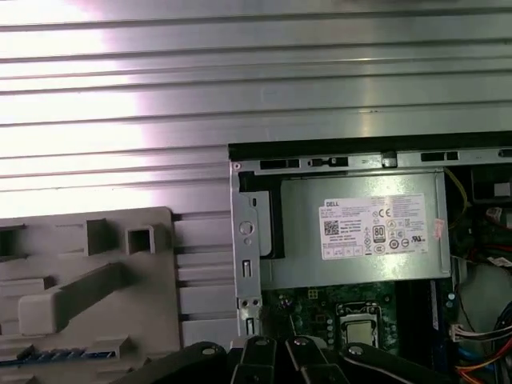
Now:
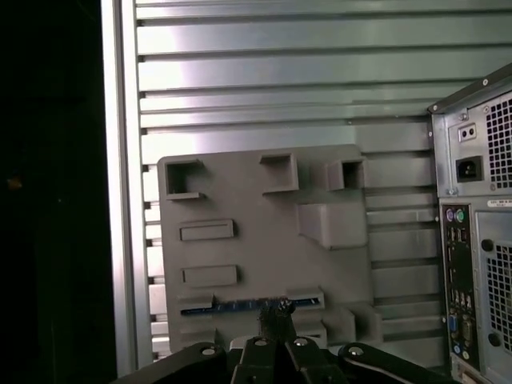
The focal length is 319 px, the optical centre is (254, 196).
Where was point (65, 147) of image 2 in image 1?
hidden
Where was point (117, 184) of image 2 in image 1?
out of view
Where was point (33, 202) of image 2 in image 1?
out of view
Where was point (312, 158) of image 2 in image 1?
[125, 220]
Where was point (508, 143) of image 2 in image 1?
hidden
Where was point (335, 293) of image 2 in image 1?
[144, 343]
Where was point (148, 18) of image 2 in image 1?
out of view
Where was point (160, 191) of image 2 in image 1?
out of view
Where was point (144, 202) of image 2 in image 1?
out of view
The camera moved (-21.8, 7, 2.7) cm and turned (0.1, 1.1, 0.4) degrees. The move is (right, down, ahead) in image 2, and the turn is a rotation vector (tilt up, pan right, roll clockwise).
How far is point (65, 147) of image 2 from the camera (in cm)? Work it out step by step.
Same point in image 1: hidden, so can't triangulate
Depth ≈ 113.1 cm
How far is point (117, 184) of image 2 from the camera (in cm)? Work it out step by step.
Same point in image 1: out of view, so can't triangulate
Depth ≈ 33.3 cm
